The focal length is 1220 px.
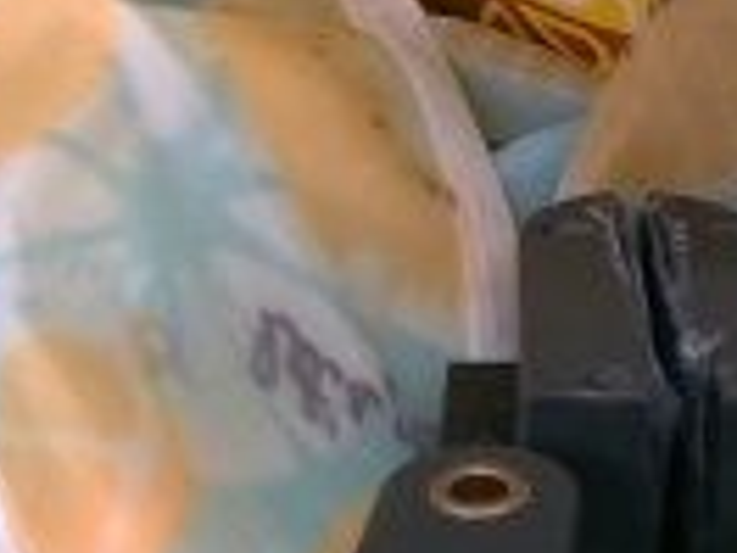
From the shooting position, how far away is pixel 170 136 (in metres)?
0.121

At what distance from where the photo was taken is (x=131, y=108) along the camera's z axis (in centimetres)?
12.2

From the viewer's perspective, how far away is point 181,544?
0.093 metres

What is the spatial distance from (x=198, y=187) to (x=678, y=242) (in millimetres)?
48

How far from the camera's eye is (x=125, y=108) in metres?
0.122

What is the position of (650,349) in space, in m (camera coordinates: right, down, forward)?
(0.020, 0.005, 0.083)

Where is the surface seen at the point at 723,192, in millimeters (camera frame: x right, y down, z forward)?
(32, -7, 104)

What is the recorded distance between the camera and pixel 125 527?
0.307 feet

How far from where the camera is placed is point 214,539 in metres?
0.093

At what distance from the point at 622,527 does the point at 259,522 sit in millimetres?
29

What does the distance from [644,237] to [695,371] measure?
25 mm

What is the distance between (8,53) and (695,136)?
6.9 centimetres

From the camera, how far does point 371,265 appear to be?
112 millimetres

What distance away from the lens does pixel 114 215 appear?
11.8 centimetres

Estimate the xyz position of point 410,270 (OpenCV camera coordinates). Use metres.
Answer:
(0.004, -0.001, 0.106)

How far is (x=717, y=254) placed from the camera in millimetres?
92
